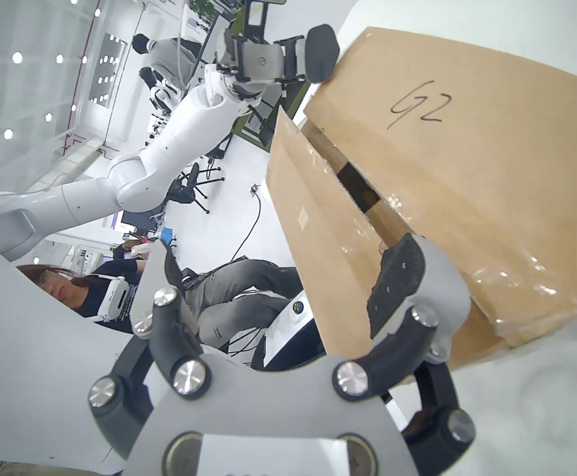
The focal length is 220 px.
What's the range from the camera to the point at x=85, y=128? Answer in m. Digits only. 4.81
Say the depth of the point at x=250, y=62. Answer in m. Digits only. 0.26
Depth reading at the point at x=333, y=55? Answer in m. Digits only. 0.24
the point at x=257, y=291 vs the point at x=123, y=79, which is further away point at x=123, y=79
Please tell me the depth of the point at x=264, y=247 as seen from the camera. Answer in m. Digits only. 1.75
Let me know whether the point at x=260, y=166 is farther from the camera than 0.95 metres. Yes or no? yes
